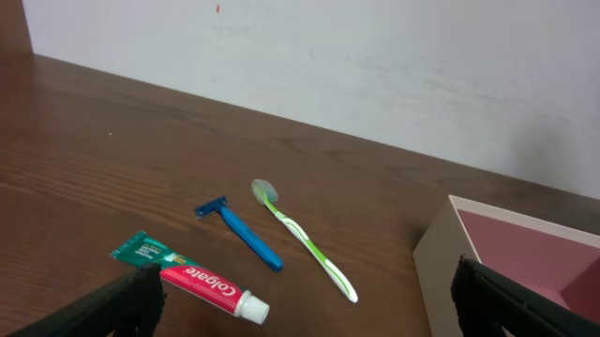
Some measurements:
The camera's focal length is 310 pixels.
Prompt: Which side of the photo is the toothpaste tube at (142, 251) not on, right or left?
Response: right

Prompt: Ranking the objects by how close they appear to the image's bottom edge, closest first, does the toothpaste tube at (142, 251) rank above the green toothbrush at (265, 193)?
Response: yes

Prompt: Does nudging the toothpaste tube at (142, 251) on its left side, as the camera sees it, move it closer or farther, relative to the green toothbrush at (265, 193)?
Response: closer

